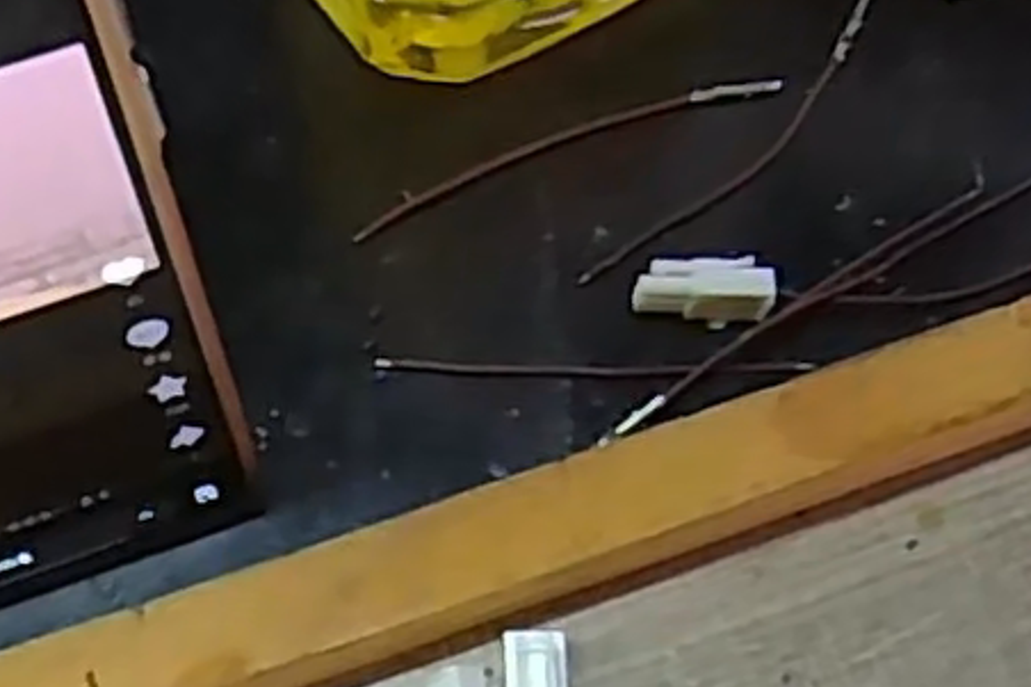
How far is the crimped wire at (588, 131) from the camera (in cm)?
28.7
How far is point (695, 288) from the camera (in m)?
0.263
